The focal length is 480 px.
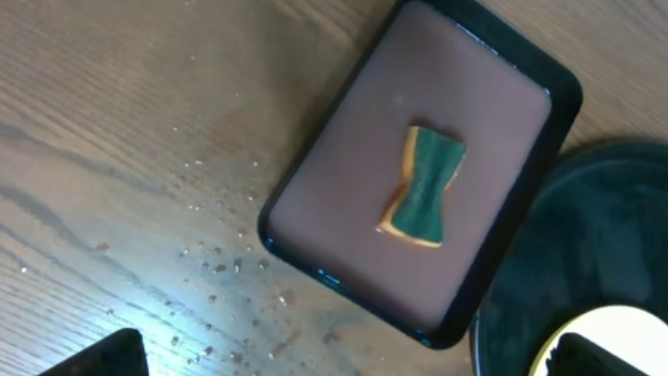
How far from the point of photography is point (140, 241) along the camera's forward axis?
0.37 metres

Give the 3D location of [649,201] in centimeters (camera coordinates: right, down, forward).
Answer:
(31.0, 1.4, 45.3)

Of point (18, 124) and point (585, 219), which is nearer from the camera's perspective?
point (18, 124)

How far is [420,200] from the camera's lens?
391 millimetres

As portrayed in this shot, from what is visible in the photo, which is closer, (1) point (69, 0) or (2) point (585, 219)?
(1) point (69, 0)

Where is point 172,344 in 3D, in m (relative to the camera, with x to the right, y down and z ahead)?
(-0.123, 0.120, 0.365)

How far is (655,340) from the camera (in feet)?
1.43

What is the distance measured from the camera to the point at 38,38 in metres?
0.37

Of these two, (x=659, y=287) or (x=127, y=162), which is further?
(x=659, y=287)

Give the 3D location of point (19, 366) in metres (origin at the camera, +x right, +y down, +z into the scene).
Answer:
(-0.226, 0.129, 0.345)

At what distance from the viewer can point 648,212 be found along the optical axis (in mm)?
451

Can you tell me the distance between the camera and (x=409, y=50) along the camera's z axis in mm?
422

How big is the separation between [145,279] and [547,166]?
353mm

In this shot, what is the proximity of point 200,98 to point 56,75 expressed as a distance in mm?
108

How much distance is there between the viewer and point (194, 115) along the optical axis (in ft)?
1.26

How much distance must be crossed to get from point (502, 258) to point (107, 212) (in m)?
0.32

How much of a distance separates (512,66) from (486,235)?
0.16 m

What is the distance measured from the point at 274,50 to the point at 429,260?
0.22 m

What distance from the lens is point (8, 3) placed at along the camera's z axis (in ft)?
1.20

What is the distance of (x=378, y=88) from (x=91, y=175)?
0.793 feet

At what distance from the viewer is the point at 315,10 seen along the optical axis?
412 millimetres
